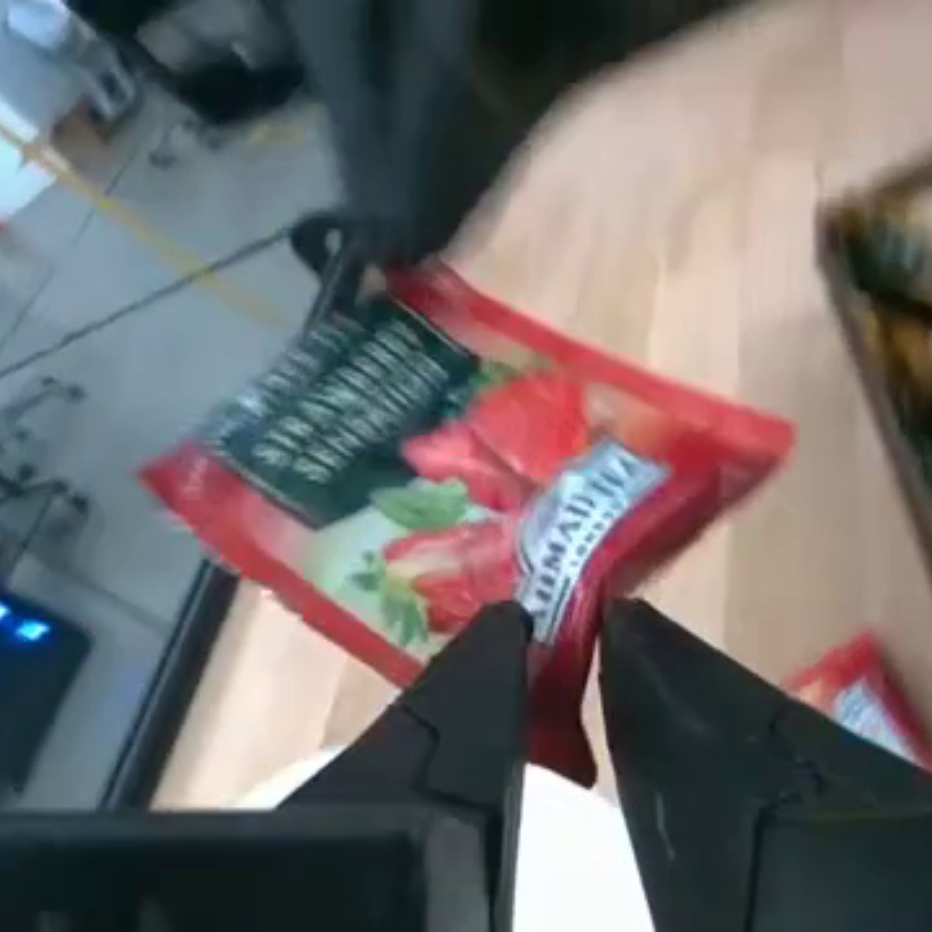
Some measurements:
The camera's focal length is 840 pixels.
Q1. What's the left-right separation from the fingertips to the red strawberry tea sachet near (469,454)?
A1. Left: 1.1 cm

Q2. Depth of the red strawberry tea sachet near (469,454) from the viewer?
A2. 12.5 cm

